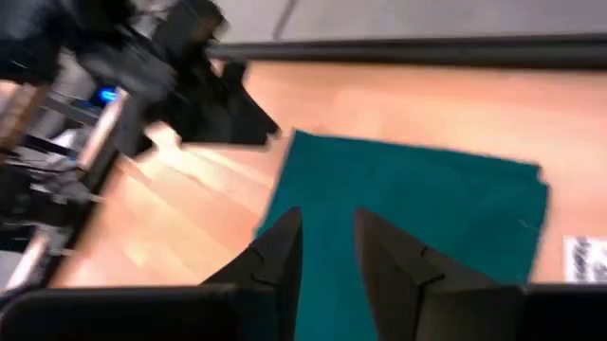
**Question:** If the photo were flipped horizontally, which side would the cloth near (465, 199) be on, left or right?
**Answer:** Left

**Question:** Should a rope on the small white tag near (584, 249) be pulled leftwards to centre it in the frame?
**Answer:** Yes

